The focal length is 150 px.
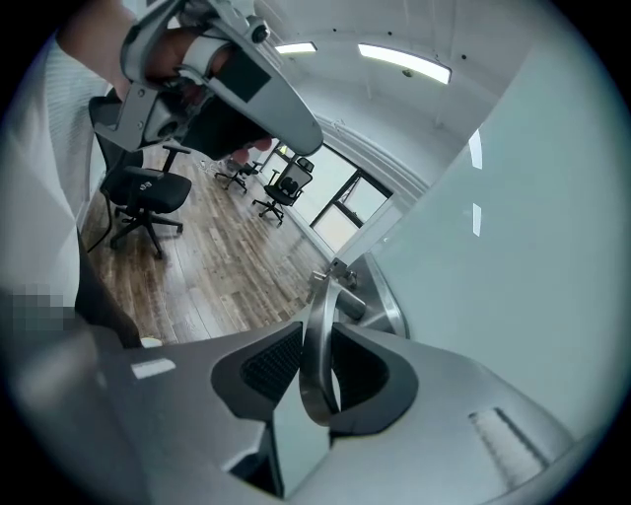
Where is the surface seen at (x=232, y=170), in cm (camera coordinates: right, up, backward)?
(-141.0, 131.4, -207.3)

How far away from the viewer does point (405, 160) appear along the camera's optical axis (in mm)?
1907

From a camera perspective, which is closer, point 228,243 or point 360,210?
point 228,243

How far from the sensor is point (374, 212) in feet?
8.297

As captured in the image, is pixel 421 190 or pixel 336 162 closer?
pixel 421 190

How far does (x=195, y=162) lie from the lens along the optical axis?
204.7 centimetres

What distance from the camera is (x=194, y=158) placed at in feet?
6.901

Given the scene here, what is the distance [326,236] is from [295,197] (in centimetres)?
97.5

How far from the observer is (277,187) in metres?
2.451

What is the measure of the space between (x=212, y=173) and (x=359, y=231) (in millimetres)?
2849

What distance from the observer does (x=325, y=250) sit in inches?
110.16

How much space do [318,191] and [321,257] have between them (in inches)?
55.42

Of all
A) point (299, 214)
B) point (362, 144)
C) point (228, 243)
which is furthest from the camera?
point (299, 214)

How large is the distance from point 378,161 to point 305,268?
208.1 cm

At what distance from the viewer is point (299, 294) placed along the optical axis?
163.9cm

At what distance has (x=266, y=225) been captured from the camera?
223.8 centimetres

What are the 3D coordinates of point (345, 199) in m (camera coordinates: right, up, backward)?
(0.536, 0.991, -2.810)

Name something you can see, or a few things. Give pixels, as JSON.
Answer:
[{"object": "curved steel bar", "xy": [318, 324]}]
